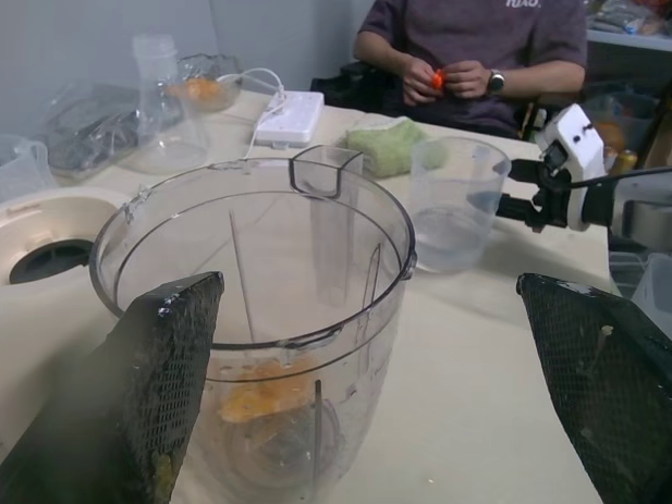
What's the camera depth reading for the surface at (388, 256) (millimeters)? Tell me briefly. The depth is 197 mm.
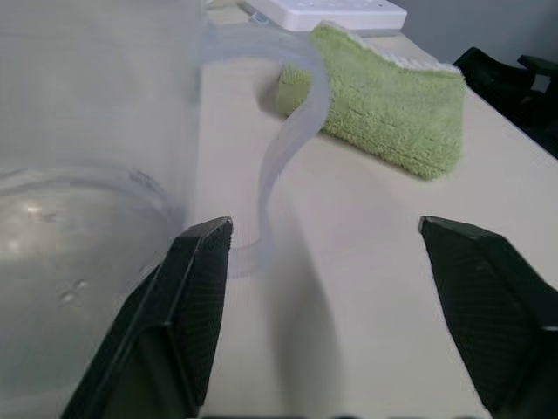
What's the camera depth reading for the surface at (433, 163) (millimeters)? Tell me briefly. The depth is 213 mm.
